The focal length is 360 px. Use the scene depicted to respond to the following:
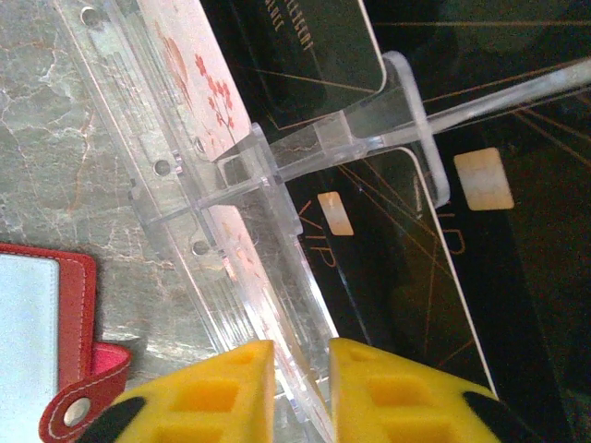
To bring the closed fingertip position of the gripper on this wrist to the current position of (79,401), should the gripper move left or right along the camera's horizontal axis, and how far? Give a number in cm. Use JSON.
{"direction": "left", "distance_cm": 8.0}

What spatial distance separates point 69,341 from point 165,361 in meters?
0.04

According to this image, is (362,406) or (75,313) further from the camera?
(75,313)

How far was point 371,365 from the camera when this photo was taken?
75 millimetres

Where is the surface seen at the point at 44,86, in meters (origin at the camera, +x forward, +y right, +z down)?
(0.141, -0.101, -0.052)

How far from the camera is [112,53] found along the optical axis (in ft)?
0.46

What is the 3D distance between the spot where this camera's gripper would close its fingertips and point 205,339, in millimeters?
84

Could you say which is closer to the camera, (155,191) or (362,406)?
(362,406)

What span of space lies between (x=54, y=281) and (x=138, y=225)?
0.04 metres

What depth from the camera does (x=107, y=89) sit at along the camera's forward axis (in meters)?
0.14

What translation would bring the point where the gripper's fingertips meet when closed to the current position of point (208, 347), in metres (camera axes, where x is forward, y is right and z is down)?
(0.071, -0.042, 0.024)

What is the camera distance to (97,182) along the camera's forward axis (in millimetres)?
149

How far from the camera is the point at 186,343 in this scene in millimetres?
163

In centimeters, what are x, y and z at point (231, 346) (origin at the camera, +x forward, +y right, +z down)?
(16.4, -3.1, 5.8)

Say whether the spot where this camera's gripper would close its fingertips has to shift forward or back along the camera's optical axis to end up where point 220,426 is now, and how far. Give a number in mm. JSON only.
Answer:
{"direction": "back", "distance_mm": 36}

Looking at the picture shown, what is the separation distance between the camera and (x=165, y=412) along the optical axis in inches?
2.36

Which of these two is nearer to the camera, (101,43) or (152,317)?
(101,43)

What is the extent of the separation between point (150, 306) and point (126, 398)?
10.1 cm

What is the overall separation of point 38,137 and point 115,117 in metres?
0.03

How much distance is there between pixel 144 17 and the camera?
0.14 m

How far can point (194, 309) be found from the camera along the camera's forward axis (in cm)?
16.0

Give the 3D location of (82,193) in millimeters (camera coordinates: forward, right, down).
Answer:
(149, -90, -10)

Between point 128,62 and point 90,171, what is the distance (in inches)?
1.83

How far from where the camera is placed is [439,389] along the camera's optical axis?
0.214ft

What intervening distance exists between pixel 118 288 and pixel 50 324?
3.4 cm
